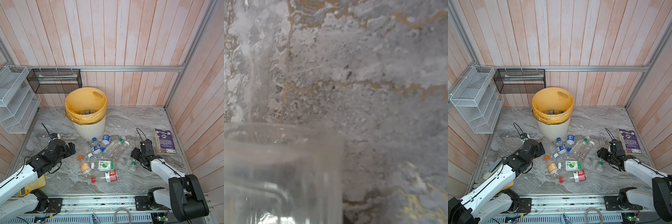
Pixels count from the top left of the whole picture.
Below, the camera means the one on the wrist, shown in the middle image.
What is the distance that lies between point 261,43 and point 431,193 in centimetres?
10.8

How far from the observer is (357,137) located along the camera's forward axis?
0.344 ft

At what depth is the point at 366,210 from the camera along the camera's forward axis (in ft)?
0.34

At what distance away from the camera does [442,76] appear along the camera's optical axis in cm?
10.5

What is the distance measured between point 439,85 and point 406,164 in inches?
1.38

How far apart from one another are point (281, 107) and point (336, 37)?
45mm

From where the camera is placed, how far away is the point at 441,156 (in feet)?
0.34

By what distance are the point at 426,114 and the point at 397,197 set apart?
1.46 inches

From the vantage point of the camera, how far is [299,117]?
105 mm

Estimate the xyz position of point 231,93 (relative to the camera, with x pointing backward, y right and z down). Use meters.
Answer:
(-0.105, -0.063, -0.011)

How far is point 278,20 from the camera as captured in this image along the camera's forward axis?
106 millimetres

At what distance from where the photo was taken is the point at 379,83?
105mm

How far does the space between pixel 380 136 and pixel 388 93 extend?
19mm

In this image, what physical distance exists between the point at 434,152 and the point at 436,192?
1.6 cm

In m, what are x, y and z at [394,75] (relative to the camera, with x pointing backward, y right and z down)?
(-0.105, 0.024, -0.016)

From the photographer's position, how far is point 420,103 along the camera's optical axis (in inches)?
4.14

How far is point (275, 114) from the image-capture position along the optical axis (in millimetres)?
105

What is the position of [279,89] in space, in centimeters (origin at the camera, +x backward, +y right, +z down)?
(-10.6, -3.2, -1.2)
